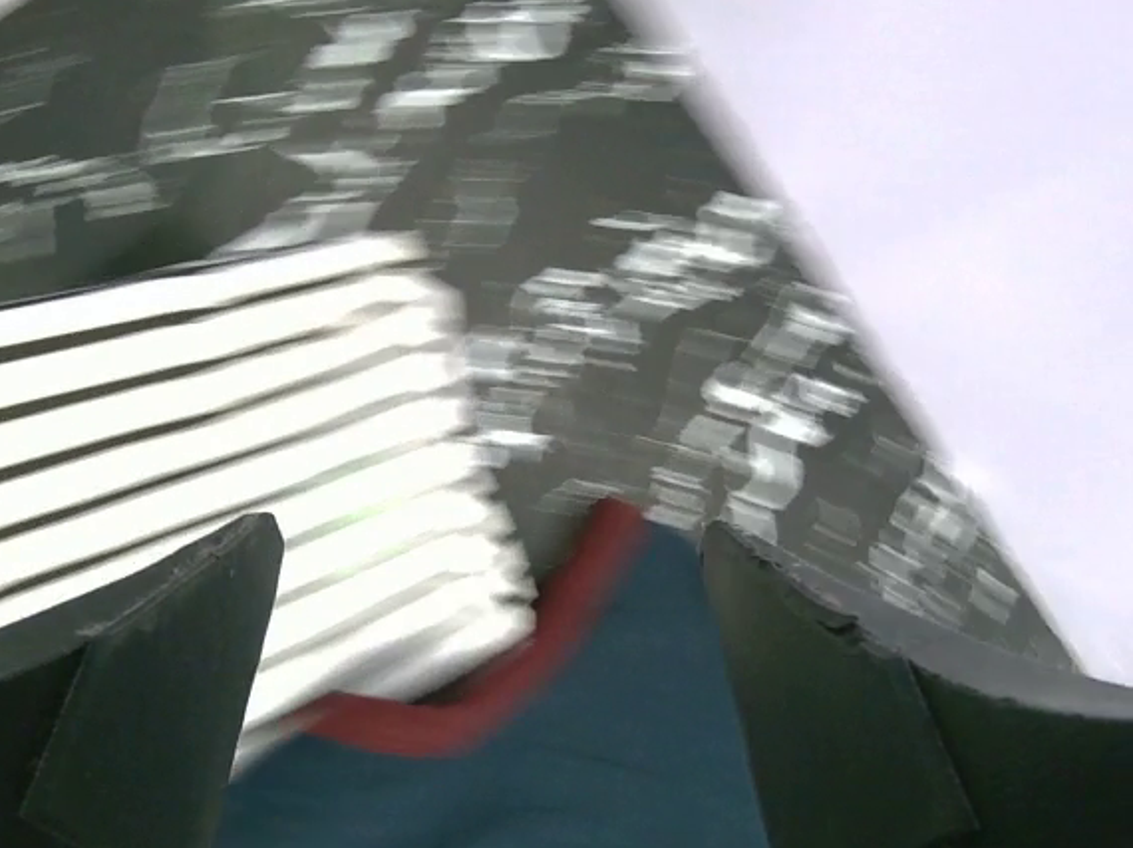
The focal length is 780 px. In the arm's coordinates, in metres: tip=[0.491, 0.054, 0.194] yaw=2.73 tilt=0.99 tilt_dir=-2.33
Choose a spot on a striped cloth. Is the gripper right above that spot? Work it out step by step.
Striped cloth: at (52, 443)
Where the gripper would land: (297, 507)
Error right in the picture ≈ -0.082 m
Error up in the picture ≈ 0.022 m
Picture right, in the arm's axes = (cos(yaw), sin(yaw)) = (cos(2.73), sin(2.73)) = (-0.916, 0.400)
Picture up, in the arm's axes = (-sin(yaw), cos(yaw)) = (-0.400, -0.916)
Move = error right · picture right + error up · picture up = -0.082 · (-0.916, 0.400) + 0.022 · (-0.400, -0.916) = (0.066, -0.053) m
Target = tip + move = (0.491, 0.054) + (0.066, -0.053) = (0.557, 0.001) m
Distance to move = √(0.066² + (-0.053)²) = 0.085 m
Lined up (within 0.02 m)? 0.085 ≥ 0.02, so no
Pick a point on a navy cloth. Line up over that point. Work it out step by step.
Navy cloth: at (583, 781)
Where the gripper would land: (297, 507)
Error right in the picture ≈ 0.147 m
Error up in the picture ≈ -0.136 m
Picture right, in the arm's axes = (cos(yaw), sin(yaw)) = (cos(2.73), sin(2.73)) = (-0.916, 0.400)
Picture up, in the arm's axes = (-sin(yaw), cos(yaw)) = (-0.400, -0.916)
Move = error right · picture right + error up · picture up = 0.147 · (-0.916, 0.400) + (-0.136) · (-0.400, -0.916) = (-0.080, 0.183) m
Target = tip + move = (0.491, 0.054) + (-0.080, 0.183) = (0.411, 0.237) m
Distance to move = √((-0.080)² + 0.183²) = 0.200 m
Lined up to begin with (within 0.02 m)? 0.200 ≥ 0.02, so no
